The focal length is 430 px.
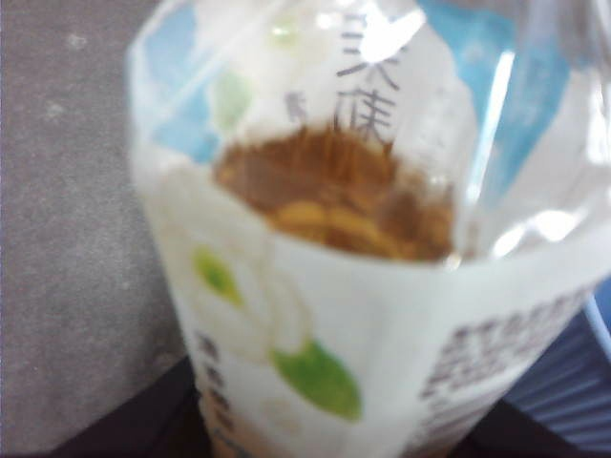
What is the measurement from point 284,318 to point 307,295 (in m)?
0.014

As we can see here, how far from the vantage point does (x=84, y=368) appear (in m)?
0.194

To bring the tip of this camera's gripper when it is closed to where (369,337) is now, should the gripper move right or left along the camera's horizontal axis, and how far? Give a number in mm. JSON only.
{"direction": "right", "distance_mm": 19}

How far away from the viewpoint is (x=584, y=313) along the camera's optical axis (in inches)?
4.16

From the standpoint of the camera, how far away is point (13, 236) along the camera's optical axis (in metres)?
0.226

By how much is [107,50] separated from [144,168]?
0.118 meters

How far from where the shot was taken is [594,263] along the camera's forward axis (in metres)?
0.180

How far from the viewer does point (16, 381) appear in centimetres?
18.9

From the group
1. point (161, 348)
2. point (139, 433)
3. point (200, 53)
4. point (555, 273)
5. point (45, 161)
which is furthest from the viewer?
point (200, 53)

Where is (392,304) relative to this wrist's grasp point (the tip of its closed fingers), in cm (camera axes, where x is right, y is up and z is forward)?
(2.9, 0.1, 4.1)

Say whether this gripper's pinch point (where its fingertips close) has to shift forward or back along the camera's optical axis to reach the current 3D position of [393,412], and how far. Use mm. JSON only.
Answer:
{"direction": "back", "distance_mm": 29}

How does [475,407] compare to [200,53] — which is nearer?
[475,407]

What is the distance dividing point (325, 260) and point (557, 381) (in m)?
0.098

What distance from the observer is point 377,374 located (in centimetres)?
12.6

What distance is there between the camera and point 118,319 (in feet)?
0.681

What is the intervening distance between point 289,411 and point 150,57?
28.2 centimetres

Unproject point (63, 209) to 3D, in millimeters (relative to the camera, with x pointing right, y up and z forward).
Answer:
(-136, 11, 238)

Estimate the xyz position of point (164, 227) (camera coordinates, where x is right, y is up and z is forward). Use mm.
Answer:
(-80, 1, 236)

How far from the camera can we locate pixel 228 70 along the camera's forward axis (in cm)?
28.5

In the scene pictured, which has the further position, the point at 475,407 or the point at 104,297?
the point at 104,297

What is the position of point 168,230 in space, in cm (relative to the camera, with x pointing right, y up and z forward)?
(-7.8, 0.0, 23.5)

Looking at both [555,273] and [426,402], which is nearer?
[426,402]

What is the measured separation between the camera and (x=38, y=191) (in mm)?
242

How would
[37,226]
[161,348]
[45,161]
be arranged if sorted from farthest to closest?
1. [45,161]
2. [37,226]
3. [161,348]

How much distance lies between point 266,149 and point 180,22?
132mm

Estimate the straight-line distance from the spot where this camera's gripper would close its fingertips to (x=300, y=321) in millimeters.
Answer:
63

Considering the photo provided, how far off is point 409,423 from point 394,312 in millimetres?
64
